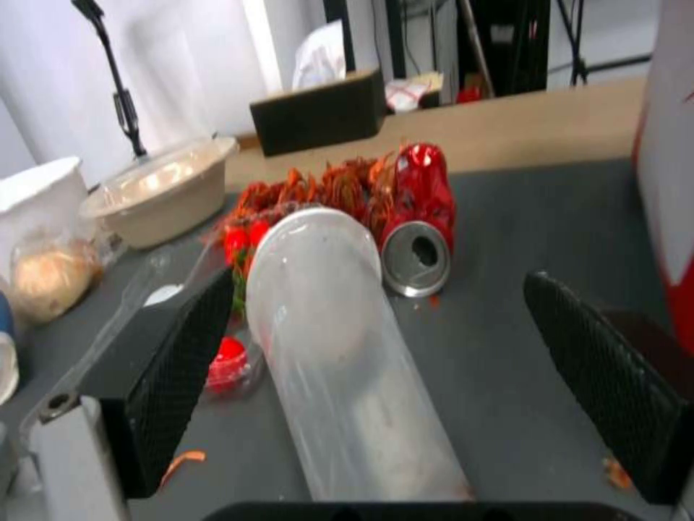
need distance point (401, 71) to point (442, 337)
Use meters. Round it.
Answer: 1.19 meters
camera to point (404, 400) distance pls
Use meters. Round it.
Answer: 0.15 meters
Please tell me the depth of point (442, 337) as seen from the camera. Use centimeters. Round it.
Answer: 25 centimeters
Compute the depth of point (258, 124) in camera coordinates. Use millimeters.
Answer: 652 millimeters
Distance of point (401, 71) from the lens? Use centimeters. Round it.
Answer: 129 centimeters
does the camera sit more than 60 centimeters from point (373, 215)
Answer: no
